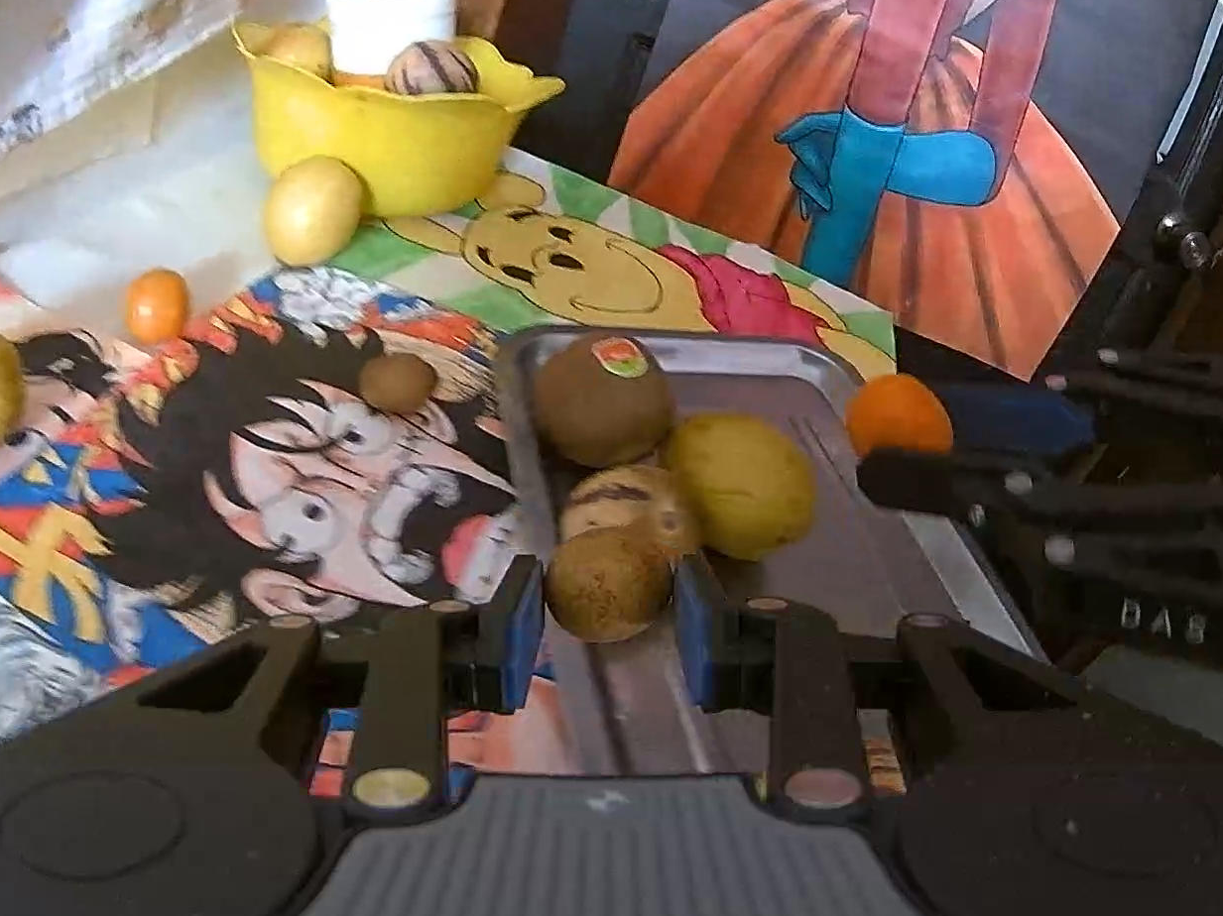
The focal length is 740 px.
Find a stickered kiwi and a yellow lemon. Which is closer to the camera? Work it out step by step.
Stickered kiwi: pixel (602, 400), depth ≈ 29.3 cm
Yellow lemon: pixel (741, 473), depth ≈ 26.5 cm
Comparison: 26.5 < 29.3
Closer to the camera: yellow lemon
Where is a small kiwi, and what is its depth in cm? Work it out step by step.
Pixel: (396, 381)
Edge pixels: (358, 384), (436, 384)
Apparent size = 436 - 358 = 78 px
Physical size ≈ 3.3 cm
Distance = focal length * physical size / apparent size = 740 * 3.3 / 78 = 31.3 cm
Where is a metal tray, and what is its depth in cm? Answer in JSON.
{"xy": [761, 371], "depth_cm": 40.4}
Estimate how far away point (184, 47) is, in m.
0.351
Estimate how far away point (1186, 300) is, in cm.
71.4
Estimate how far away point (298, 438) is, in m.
0.272
